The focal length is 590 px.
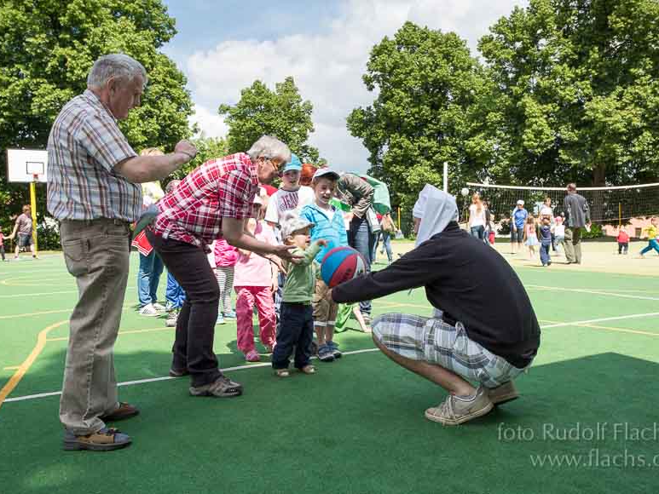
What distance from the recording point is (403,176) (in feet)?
154

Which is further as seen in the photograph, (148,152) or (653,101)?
(653,101)

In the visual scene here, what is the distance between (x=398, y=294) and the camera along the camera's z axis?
11.8 meters

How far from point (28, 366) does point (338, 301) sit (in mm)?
3442

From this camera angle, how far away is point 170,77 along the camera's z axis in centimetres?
3858

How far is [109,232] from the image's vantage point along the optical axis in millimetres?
3480

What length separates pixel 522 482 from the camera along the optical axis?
300 centimetres

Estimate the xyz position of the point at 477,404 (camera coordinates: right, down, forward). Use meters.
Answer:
(0.98, 1.04, 3.91)

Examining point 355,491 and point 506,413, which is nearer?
point 355,491

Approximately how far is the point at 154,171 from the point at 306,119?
2288 inches

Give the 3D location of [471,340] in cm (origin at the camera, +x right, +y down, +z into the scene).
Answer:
(92, 61, 386)

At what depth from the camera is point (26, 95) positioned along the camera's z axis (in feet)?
106

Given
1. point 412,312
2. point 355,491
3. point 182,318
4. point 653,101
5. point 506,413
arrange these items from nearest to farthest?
point 355,491 → point 506,413 → point 182,318 → point 412,312 → point 653,101

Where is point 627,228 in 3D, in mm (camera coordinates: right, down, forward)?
(20792, -1278, 41354)

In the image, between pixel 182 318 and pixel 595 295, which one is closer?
pixel 182 318

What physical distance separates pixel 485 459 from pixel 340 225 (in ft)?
11.1

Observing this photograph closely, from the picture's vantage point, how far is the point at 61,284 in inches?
567

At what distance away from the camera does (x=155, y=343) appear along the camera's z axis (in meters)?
6.78

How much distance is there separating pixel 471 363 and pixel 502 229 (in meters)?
43.0

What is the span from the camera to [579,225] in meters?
17.8

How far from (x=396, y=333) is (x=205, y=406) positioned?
1520mm

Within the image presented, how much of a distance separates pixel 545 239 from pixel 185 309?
15.4 m

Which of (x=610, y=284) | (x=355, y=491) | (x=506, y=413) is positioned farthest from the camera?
(x=610, y=284)
